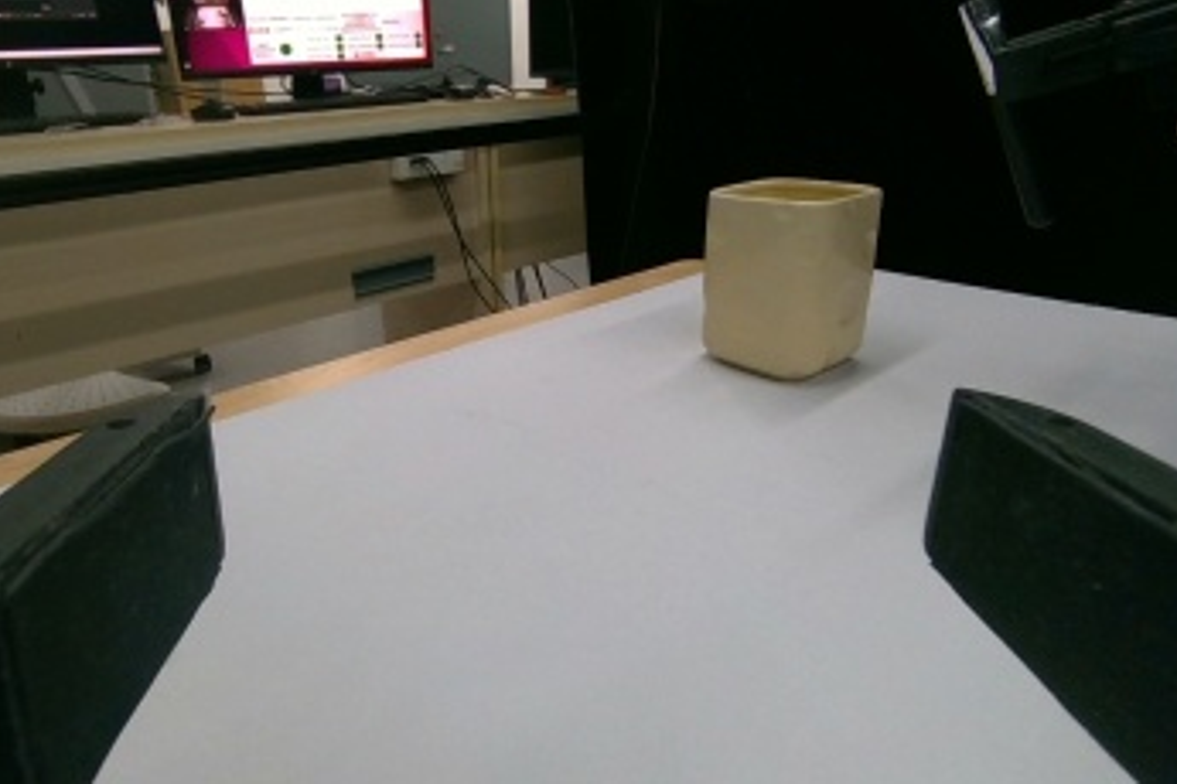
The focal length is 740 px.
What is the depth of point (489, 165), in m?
1.683
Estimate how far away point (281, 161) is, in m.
1.134
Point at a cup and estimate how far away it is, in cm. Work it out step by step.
Location: (789, 226)
Edges: (706, 270), (872, 285)
Apparent size = √((872 - 706)² + (285 - 270)²) = 167 px
Actual size ≈ 9.9 cm
Distance = focal length × actual size / apparent size = 740 × 9.9 / 167 = 43.9 cm
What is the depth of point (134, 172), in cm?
104.1
